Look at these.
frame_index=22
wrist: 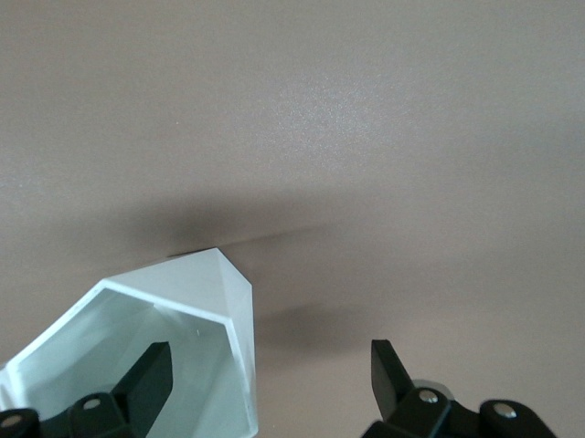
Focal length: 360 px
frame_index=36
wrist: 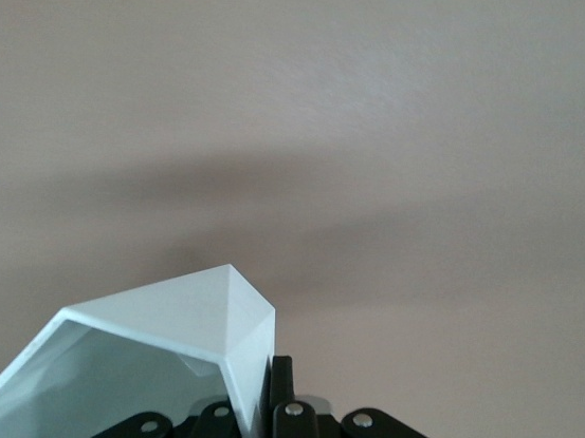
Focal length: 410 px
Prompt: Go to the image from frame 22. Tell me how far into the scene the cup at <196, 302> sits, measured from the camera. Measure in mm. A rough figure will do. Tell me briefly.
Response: 143 mm or so.

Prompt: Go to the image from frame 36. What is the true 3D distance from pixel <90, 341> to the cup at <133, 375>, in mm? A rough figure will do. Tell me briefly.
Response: I'd say 33 mm.

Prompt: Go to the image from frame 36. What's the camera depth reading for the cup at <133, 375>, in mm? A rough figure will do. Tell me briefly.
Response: 194 mm.

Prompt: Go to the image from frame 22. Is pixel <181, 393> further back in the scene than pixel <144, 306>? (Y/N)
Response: N.

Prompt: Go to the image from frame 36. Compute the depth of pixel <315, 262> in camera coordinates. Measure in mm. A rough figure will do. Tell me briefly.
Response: Roughly 291 mm.

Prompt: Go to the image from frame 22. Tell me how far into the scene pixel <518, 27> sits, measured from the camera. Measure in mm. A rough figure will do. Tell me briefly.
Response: That's 200 mm.

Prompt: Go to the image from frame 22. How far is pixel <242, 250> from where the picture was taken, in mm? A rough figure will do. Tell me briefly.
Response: 214 mm, roughly.

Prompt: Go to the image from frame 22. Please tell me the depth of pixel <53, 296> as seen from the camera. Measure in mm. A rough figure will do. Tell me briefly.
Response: Somewhere near 214 mm.

